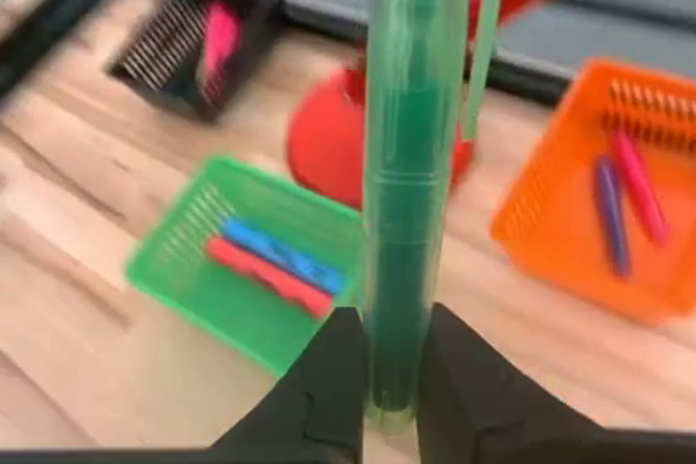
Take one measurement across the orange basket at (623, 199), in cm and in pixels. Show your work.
Physical size ≈ 15.3 cm
Opposite edges: (580, 296), (679, 79)
Apparent size = √((679 - 580)² + (296 - 79)²) = 239 px
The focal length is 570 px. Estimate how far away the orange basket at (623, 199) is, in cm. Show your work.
Depth = focal length · physical size / apparent size = 570 · 15.3 / 239 = 36.5 cm
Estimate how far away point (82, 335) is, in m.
0.449
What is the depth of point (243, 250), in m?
0.428
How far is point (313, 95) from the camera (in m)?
0.472
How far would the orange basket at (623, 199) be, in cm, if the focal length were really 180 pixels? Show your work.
Depth = focal length · physical size / apparent size = 180 · 15.3 / 239 = 11.5 cm
